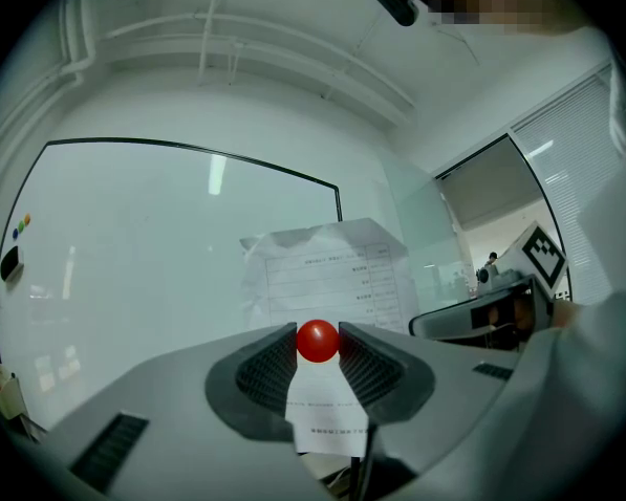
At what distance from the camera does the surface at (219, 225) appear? Around 343 millimetres
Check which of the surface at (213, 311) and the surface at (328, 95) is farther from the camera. The surface at (328, 95)
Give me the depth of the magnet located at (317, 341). Around 102 millimetres
